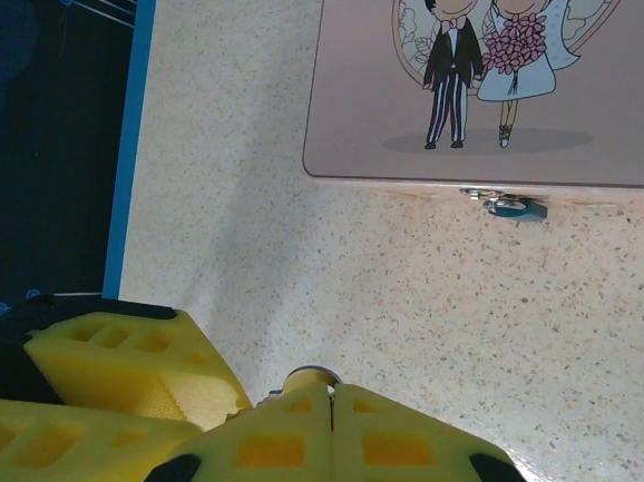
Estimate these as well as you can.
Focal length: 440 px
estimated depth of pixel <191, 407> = 106 mm
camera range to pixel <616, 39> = 175 mm
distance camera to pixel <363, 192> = 361 mm
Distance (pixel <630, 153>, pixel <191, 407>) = 183 mm
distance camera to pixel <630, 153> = 170 mm
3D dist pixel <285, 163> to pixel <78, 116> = 416 mm
